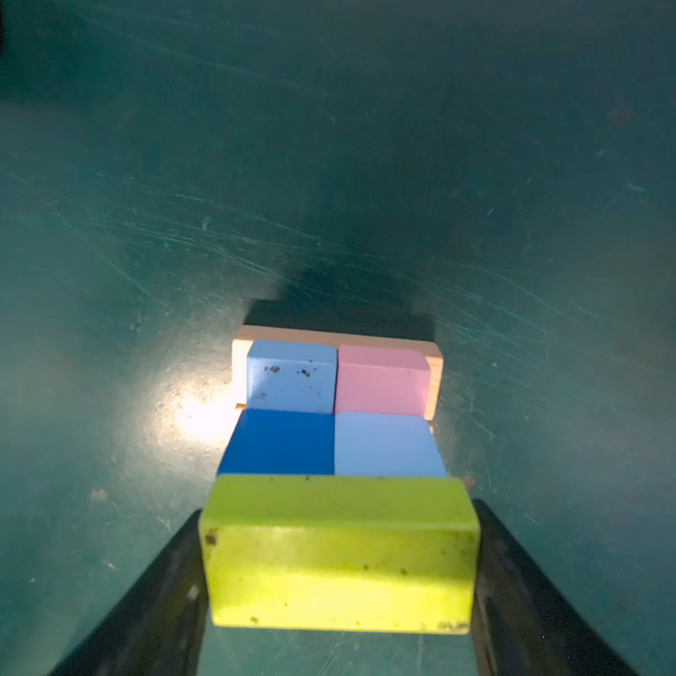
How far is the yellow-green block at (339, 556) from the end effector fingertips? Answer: About 1.4 centimeters.
